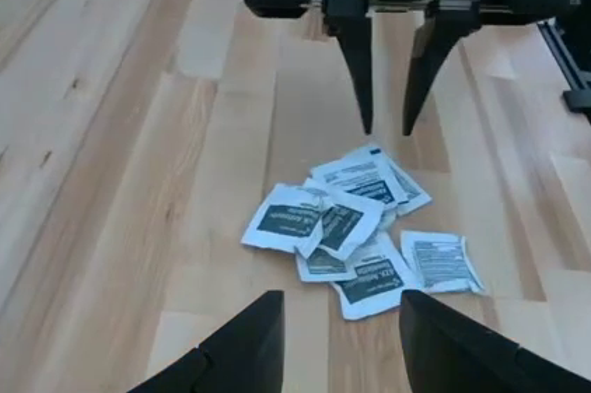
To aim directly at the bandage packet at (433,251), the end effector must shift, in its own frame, down.
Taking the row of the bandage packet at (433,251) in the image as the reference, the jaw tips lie below it.
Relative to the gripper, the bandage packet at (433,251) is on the right.
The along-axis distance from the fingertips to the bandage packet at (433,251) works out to 16.3 cm.
